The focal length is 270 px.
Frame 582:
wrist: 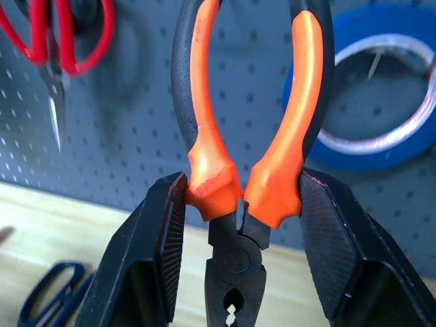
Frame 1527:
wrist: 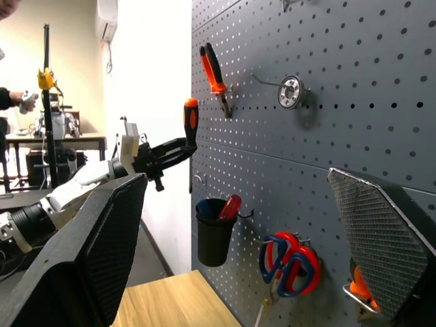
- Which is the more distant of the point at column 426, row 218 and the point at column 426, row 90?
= point at column 426, row 90
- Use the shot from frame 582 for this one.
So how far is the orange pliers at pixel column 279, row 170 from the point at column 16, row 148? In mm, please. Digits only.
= 450
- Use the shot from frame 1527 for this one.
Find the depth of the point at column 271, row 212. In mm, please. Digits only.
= 480
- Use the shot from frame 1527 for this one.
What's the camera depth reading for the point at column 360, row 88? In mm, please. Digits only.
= 311
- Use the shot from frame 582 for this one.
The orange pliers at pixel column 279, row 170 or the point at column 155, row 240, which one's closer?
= point at column 155, row 240
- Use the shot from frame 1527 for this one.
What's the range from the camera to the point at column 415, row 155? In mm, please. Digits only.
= 265
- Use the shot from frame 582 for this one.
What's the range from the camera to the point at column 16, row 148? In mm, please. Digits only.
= 402
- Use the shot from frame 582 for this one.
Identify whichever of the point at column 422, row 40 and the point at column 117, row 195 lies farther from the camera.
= point at column 117, row 195
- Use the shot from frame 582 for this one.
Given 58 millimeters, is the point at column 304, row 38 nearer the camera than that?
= no
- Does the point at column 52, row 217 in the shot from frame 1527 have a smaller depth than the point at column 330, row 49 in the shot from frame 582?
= no
